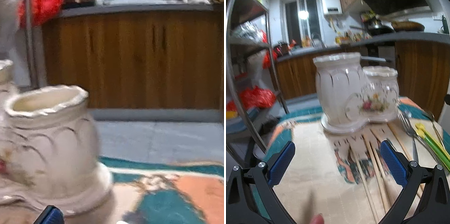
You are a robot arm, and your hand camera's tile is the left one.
depth of pixel column 143, row 215	23.6 centimeters.
pixel column 44, row 221 depth value	9.8 centimeters.
measured distance pixel column 143, row 215 to the white ceramic utensil holder at column 29, row 137	12.8 centimeters.
